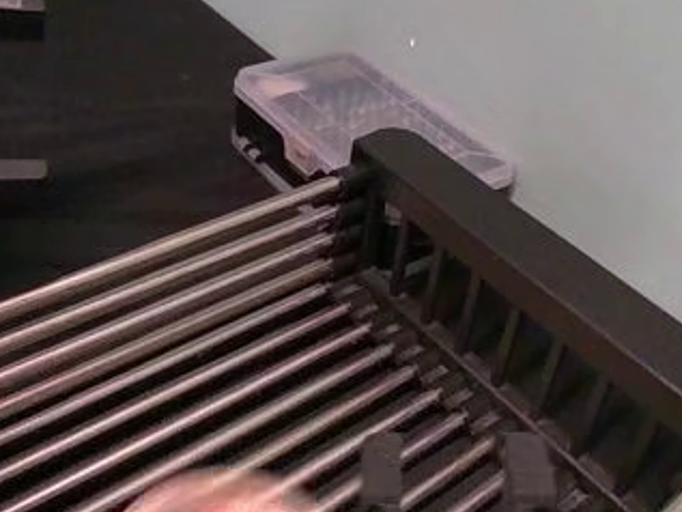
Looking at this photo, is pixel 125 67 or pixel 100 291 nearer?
pixel 100 291

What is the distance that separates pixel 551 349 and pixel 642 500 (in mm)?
68

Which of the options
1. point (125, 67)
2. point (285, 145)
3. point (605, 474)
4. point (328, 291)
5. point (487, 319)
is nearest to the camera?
point (605, 474)

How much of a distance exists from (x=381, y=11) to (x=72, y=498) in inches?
13.02

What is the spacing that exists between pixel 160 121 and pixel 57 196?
0.098m

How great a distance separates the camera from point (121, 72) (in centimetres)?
60.7

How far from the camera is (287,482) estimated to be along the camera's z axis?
1.087ft

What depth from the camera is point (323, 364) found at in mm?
390

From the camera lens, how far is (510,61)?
0.436 metres

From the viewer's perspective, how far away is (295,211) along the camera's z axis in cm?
38.4

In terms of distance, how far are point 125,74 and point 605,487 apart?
432mm

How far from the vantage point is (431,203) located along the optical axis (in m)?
0.354

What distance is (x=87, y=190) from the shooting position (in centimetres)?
49.6

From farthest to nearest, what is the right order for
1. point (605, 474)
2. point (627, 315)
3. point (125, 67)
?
point (125, 67), point (605, 474), point (627, 315)

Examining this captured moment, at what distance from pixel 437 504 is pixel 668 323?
11.5cm

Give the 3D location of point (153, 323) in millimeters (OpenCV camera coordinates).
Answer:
(-77, 28, 362)

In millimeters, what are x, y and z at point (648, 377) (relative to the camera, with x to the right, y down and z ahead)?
(106, 42, 285)

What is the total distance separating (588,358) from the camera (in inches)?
12.06

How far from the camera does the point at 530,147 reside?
446mm

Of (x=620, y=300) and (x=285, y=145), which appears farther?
(x=285, y=145)

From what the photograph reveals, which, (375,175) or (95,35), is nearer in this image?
(375,175)

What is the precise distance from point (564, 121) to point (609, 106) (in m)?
0.032

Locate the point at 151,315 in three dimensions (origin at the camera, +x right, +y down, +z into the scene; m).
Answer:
(-0.076, 0.024, 0.355)
